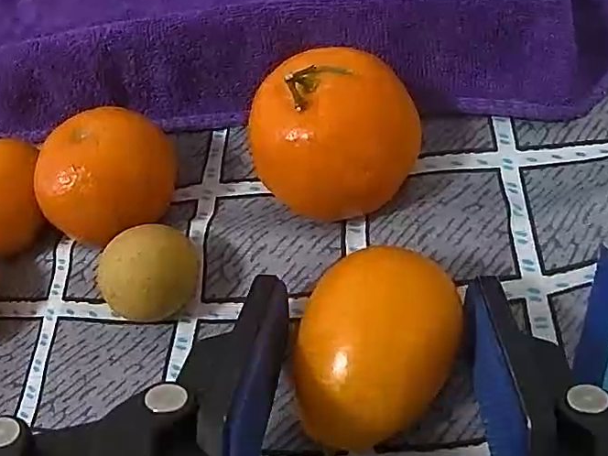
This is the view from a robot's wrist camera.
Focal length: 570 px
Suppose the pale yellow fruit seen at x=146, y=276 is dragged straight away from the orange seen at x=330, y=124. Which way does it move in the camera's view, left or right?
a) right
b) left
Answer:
b)
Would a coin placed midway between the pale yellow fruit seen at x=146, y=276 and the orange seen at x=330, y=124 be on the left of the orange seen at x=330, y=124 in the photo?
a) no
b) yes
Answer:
b)
